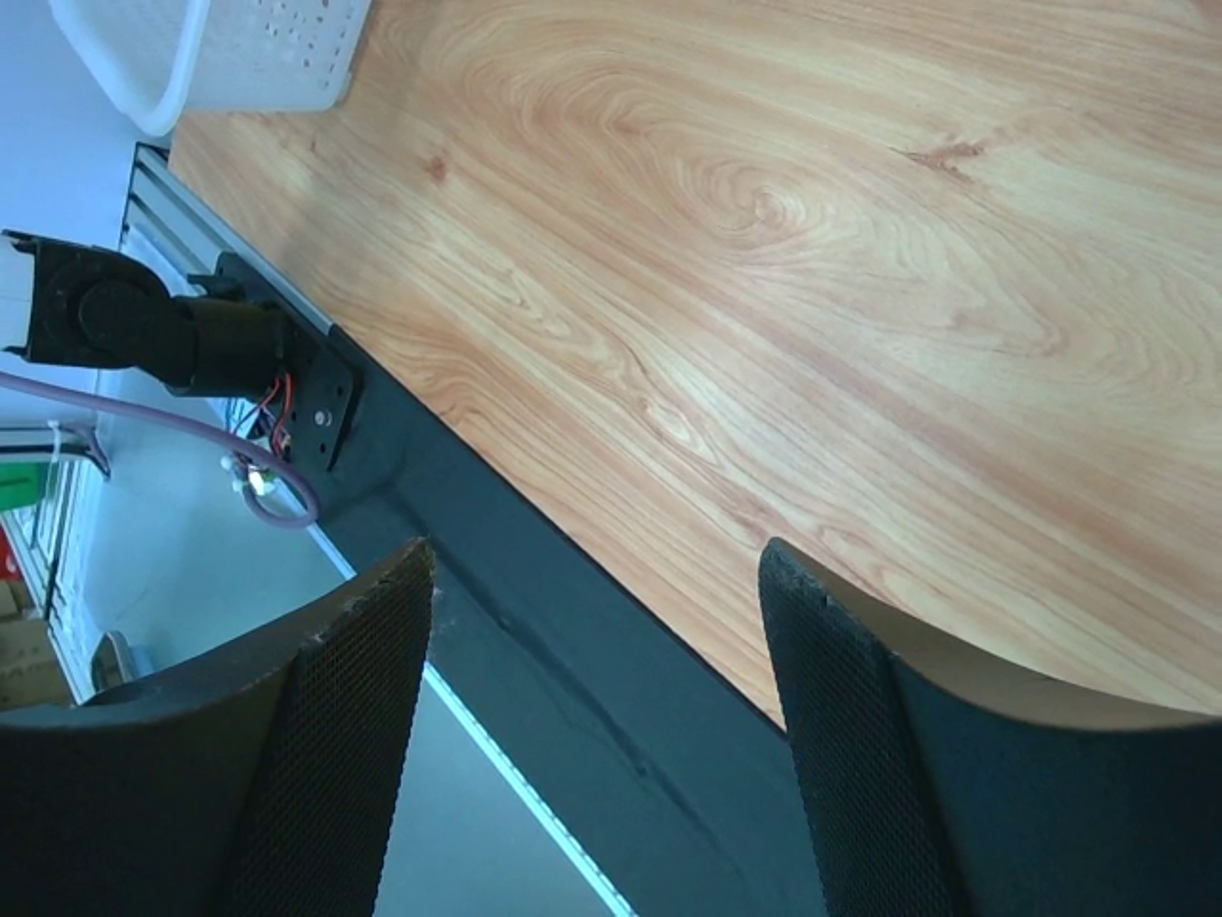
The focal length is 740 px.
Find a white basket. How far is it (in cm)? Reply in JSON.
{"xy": [188, 58], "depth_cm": 34.4}
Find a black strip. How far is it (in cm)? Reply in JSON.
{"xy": [663, 772], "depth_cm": 31.3}
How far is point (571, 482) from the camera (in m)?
0.344
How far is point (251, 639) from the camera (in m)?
0.095
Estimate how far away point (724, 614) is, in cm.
29.5
